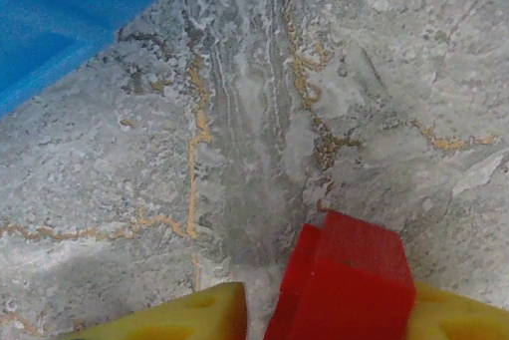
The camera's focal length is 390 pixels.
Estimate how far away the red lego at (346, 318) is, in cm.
7.6
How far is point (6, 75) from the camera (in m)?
0.07
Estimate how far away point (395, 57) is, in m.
0.09
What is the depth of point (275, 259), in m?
0.10
